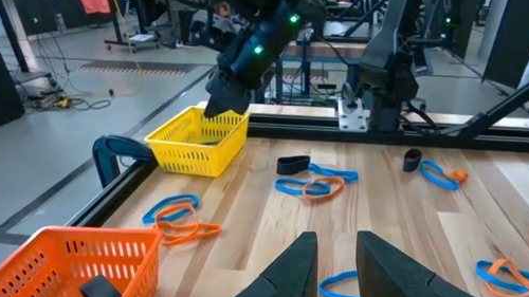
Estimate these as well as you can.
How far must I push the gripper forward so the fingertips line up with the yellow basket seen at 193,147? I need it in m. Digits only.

0.362

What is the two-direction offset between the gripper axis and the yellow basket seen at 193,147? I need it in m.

left 0.170, down 0.051

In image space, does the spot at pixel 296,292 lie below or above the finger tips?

below

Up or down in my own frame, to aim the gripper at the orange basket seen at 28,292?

down

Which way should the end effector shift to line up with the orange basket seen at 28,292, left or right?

left

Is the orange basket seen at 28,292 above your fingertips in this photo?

no

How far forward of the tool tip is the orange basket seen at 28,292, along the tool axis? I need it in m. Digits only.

0.141

